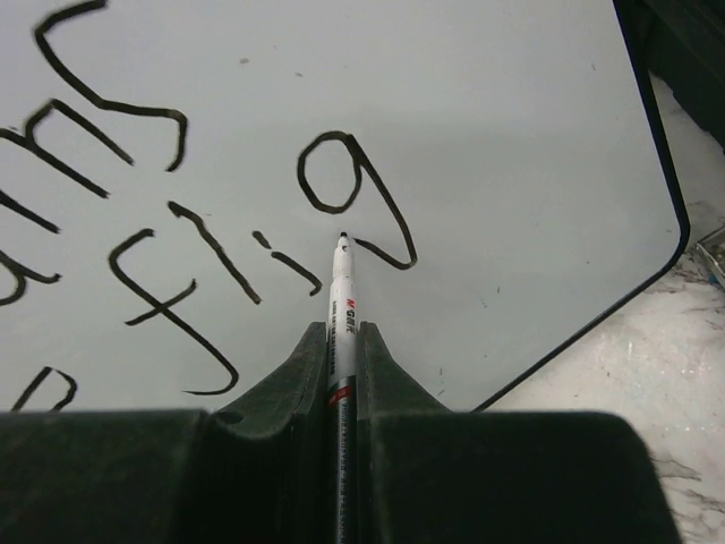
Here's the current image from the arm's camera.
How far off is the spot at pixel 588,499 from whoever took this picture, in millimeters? 33 mm
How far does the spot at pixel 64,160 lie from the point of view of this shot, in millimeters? 143 mm
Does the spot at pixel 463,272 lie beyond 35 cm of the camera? nope
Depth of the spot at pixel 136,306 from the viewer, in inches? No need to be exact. 7 in
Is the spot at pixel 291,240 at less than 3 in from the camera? nope
